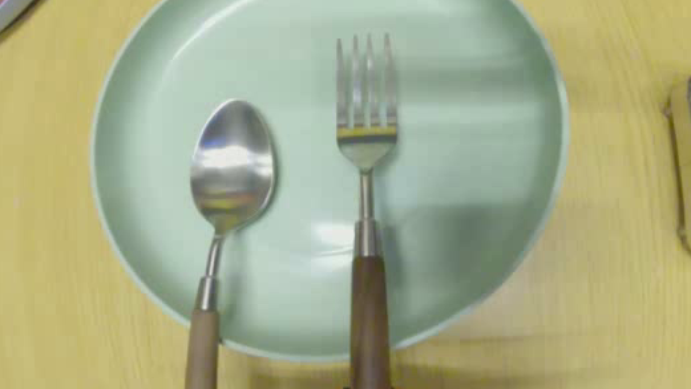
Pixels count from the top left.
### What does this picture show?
A spoon and a fork with brown handles rest on a pale green plate on a light wood-look table.

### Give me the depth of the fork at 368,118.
0.177 m

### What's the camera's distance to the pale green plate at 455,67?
0.177 m

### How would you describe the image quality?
Brightly lit but slightly soft and grainy

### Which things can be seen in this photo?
A plate, a spoon, a fork, a table surface, and partly visible objects at the left and right edges.

